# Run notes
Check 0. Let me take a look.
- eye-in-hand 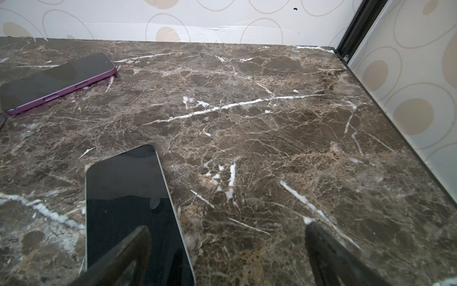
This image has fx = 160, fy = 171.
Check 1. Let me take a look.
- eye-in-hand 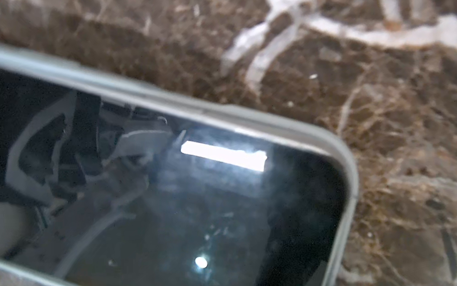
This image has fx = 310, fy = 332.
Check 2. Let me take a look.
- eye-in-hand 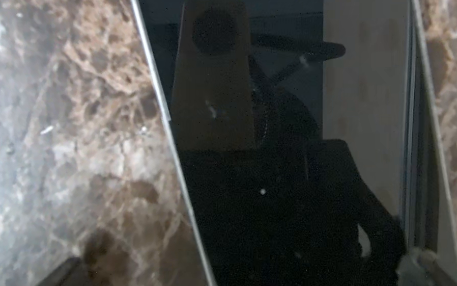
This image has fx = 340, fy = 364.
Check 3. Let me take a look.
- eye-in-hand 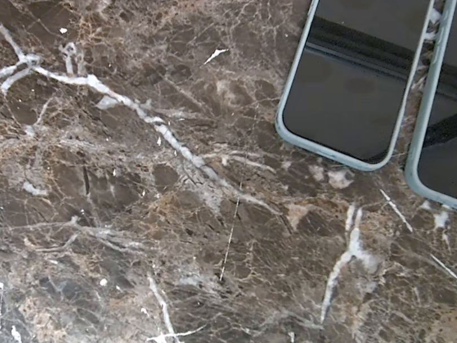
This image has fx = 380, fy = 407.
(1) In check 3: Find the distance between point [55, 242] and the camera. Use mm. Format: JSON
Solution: {"result_mm": 214}
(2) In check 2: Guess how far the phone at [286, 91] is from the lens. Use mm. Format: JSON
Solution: {"result_mm": 90}
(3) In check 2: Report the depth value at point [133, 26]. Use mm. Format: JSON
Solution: {"result_mm": 91}
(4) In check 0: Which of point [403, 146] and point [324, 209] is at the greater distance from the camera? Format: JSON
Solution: {"result": "point [403, 146]"}
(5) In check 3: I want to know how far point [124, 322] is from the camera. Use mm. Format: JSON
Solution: {"result_mm": 211}
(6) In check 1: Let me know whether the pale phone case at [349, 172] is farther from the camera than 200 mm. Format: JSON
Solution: {"result": false}
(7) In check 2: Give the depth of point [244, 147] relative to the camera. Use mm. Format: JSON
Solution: {"result_mm": 93}
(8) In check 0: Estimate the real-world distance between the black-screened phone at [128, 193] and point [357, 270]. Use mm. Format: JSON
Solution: {"result_mm": 181}
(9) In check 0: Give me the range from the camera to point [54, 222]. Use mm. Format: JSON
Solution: {"result_mm": 145}
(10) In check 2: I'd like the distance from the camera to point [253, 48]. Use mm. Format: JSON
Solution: {"result_mm": 87}
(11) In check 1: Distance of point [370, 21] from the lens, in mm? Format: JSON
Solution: {"result_mm": 77}
